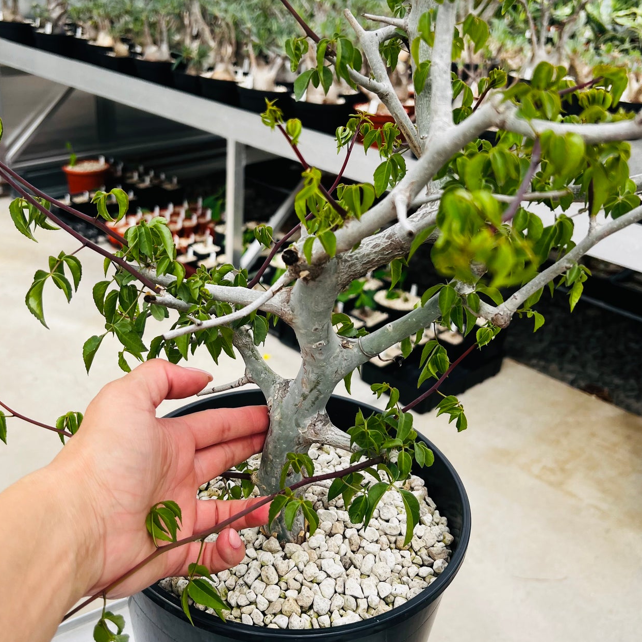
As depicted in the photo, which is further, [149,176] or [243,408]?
[149,176]

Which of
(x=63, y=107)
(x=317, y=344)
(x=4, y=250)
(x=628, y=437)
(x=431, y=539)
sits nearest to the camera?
(x=317, y=344)

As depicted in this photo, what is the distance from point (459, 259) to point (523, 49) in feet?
8.33

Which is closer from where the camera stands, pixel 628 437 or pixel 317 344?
pixel 317 344

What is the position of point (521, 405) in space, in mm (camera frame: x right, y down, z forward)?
(635, 268, 2173)

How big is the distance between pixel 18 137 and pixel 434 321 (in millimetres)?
3348

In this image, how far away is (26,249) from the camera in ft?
9.49

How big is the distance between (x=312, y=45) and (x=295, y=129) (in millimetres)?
1916

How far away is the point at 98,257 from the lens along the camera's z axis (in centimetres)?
293

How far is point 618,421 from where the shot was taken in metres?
2.15

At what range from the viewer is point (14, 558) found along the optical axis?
0.64m

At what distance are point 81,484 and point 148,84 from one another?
2149 mm

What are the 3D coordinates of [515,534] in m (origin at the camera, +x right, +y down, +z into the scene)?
(0.47, 0.52, 1.68)

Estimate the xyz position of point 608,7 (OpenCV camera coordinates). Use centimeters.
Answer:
(128, -139, 302)

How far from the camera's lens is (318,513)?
1.07 m

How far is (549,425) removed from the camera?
209 centimetres

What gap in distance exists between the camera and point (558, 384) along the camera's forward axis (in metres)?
2.31

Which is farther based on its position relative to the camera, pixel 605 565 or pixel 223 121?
pixel 223 121

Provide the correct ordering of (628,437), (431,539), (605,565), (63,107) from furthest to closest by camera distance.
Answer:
(63,107), (628,437), (605,565), (431,539)

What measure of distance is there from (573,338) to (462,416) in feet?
6.31

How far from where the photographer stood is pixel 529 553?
163 centimetres

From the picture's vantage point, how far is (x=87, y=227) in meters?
3.10

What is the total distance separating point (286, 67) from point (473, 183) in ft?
7.86
